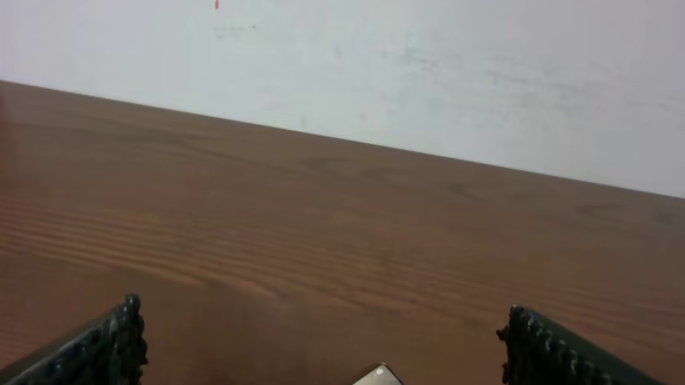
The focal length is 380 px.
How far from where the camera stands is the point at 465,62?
1.853ft

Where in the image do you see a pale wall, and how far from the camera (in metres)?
(428,60), 0.564 metres

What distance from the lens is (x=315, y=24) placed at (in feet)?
1.769

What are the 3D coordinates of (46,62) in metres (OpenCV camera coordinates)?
(-0.451, -0.199, 0.570)

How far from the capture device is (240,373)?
0.844ft

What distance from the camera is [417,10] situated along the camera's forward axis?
530 millimetres

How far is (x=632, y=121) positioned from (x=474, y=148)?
251 mm

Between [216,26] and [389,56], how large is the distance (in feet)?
0.823

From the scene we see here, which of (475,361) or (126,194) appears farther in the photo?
(126,194)

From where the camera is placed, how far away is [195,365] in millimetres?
256

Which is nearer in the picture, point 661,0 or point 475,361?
point 475,361

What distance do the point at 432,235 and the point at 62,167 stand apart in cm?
42.7

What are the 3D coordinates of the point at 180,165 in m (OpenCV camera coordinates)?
(-0.201, -0.033, 0.471)

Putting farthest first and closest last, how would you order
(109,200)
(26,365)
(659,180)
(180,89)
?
(659,180)
(180,89)
(109,200)
(26,365)

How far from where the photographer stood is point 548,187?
617 mm

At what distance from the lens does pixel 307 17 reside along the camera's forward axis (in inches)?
21.03

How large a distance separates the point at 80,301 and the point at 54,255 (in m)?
0.063

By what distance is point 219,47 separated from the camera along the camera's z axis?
1.824 feet
